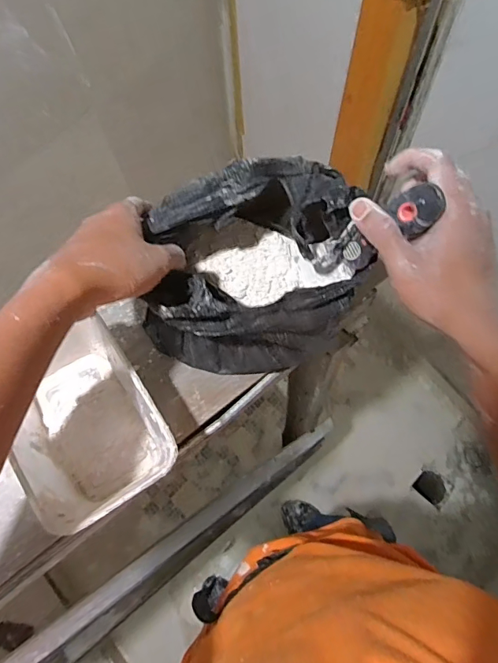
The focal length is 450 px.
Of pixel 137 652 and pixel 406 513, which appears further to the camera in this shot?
pixel 406 513

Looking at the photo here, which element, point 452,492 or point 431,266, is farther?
point 452,492

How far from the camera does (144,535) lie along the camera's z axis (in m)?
1.43

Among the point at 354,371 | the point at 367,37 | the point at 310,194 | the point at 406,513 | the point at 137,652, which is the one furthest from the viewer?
the point at 354,371

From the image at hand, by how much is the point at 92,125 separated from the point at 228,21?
519 mm

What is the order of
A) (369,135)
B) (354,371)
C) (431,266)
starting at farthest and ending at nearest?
(354,371), (369,135), (431,266)

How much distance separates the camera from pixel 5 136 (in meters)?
1.09

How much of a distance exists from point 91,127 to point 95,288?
113.6 cm

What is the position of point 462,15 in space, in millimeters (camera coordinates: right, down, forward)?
(371, -548, 773)

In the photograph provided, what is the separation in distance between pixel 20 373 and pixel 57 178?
1.13m

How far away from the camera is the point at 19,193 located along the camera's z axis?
1.19 m

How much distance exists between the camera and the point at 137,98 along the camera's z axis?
4.327 ft

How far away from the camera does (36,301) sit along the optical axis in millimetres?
279

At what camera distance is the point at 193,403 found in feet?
1.51

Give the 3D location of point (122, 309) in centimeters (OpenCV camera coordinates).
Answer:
(-13.9, -2.5, 49.0)

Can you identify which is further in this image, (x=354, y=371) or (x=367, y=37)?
(x=354, y=371)

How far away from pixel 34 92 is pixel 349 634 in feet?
4.07

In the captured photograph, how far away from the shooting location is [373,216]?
331mm

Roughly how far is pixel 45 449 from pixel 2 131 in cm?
97.5

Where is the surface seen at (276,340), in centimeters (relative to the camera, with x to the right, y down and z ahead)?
(2.5, 0.8, 40.9)

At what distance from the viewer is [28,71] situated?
1.03 metres

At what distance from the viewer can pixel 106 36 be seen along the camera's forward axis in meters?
1.13

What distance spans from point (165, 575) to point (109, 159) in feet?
3.76
